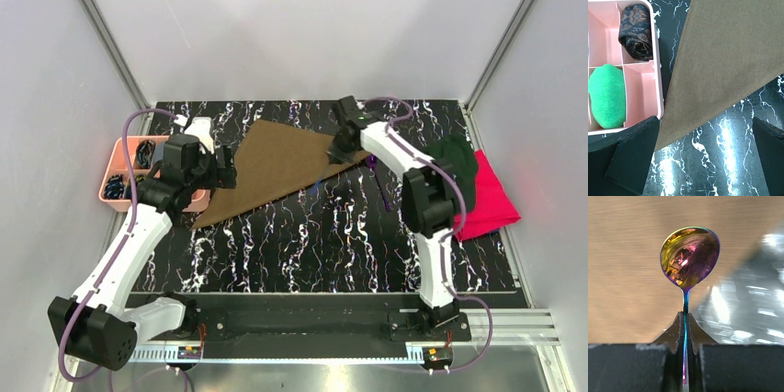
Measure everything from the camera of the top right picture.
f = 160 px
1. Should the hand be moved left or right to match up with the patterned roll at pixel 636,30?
left
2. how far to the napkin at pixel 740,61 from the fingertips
0.264 m
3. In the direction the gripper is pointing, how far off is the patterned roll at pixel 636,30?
0.185 m
